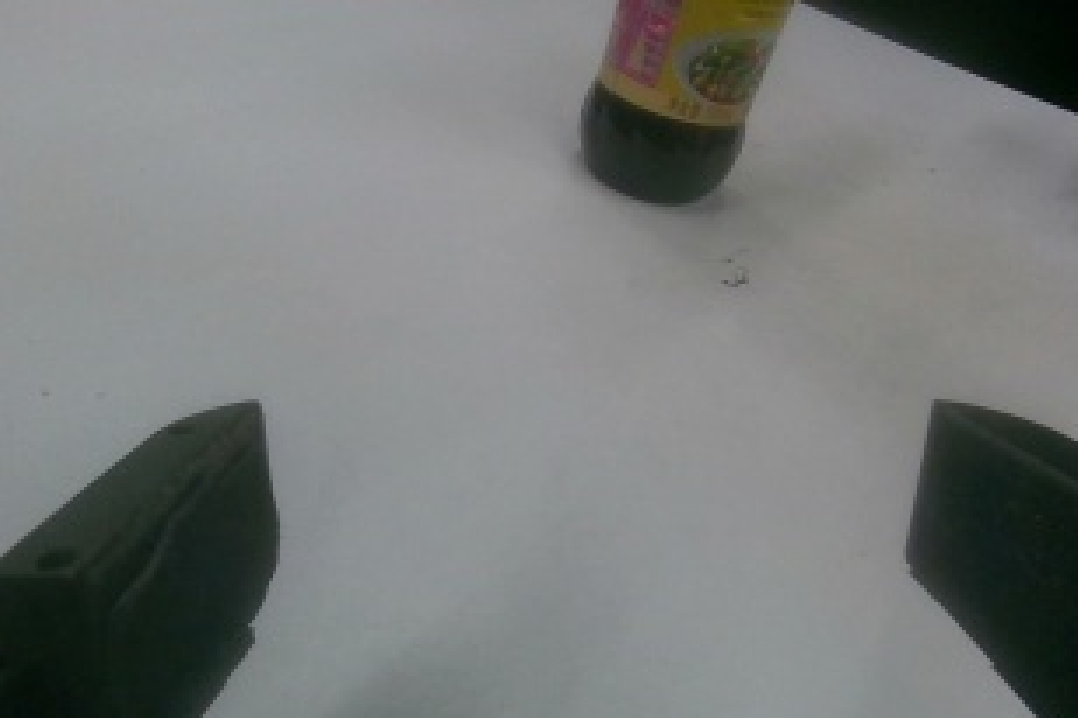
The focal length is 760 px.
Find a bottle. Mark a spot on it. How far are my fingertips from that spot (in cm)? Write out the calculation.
Where the fingertips would meet: at (582, 443), depth ≈ 11.4 cm
Bottle: at (701, 19), depth ≈ 25.2 cm
Ahead = object depth − fingertip depth = 25.2 − 11.4 = 13.8 cm
Right of the fingertips ≈ 5.2 cm
Down from the fingertips ≈ -13.2 cm
Distance = √(ahead² + right² + down²) = √(13.8² + 5.2² + (-13.2)²) = 19.8 cm
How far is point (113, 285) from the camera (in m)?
0.20
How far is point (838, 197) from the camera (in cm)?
34.3
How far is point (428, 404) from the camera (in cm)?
19.5
